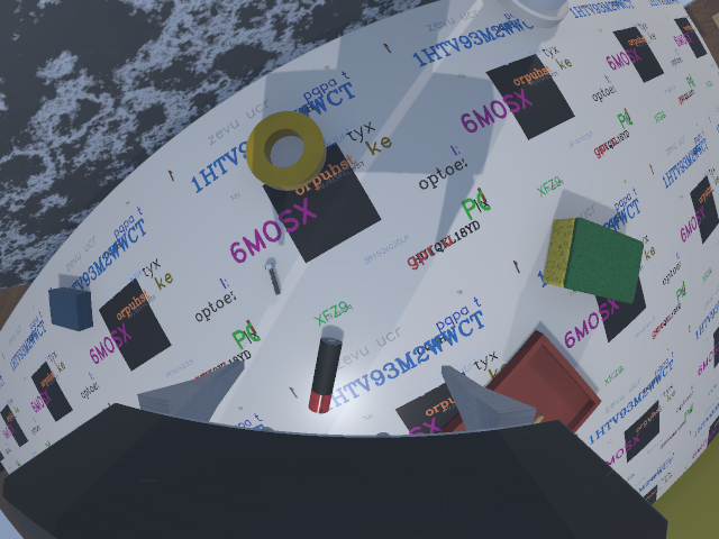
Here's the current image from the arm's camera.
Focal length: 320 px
pixel (x=191, y=325) distance from the battery at (x=325, y=374) (centimeters) = 13
sensor-to-bolt at (x=273, y=277) distance (centimeters) = 26
real distance the sponge at (x=593, y=259) to the block at (x=71, y=308) (centimeters) = 50
the battery at (x=325, y=374) distance from viewpoint (centimeters) = 25
